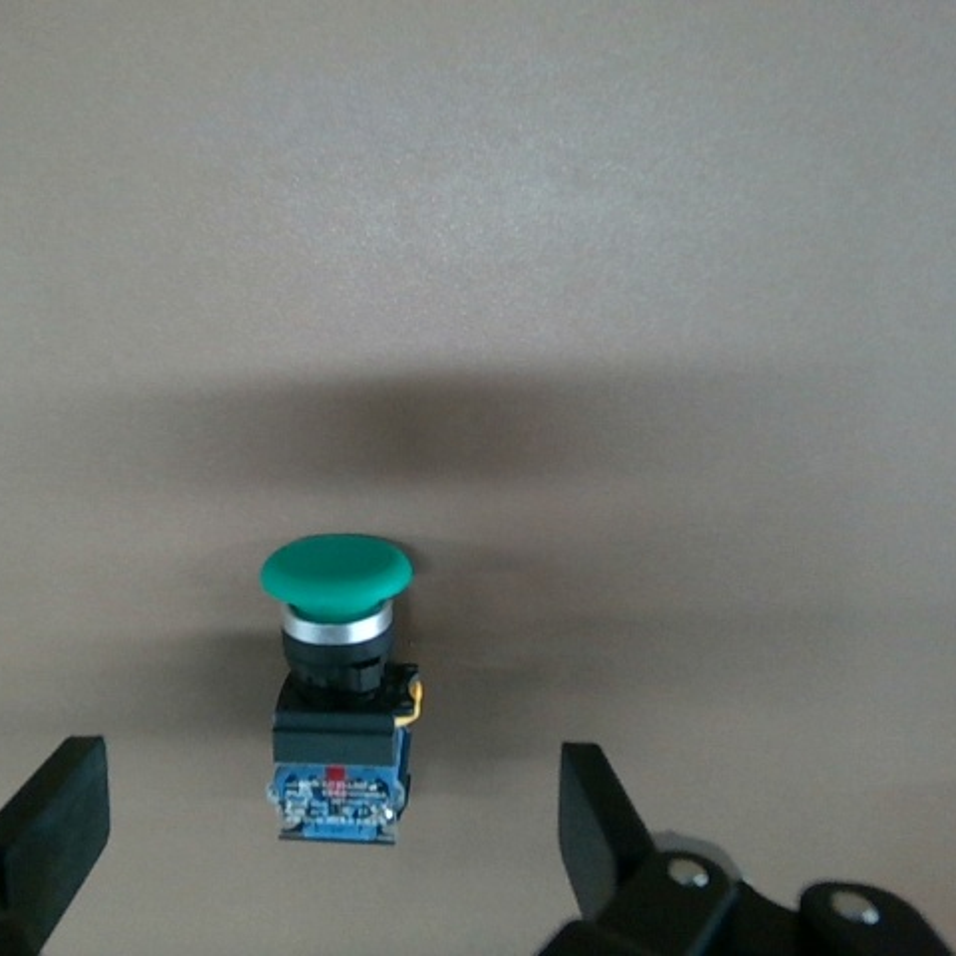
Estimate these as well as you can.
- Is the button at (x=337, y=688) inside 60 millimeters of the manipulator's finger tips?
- yes
